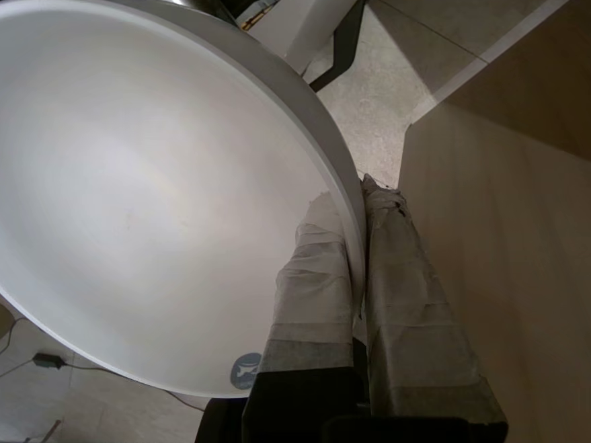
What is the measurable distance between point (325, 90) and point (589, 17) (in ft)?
1.547

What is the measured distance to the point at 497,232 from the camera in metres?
0.409

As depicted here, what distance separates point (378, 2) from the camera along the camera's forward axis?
0.789m

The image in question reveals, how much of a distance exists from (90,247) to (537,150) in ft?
1.456

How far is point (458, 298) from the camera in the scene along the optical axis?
0.388 m

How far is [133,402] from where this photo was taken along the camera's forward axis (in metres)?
1.678

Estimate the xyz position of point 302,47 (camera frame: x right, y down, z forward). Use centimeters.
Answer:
(1.2, -25.7, 63.8)

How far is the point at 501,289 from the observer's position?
0.350 m

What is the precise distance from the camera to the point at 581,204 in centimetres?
34.2

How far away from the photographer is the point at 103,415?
1.757m

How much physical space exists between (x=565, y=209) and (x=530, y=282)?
7.8cm

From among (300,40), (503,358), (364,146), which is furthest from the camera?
(364,146)

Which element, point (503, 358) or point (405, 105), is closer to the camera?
point (503, 358)

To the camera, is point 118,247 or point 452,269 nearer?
point 118,247

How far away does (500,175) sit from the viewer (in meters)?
0.479

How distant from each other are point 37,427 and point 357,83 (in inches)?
77.68

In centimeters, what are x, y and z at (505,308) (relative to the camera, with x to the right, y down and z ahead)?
(16.6, 6.9, 33.0)
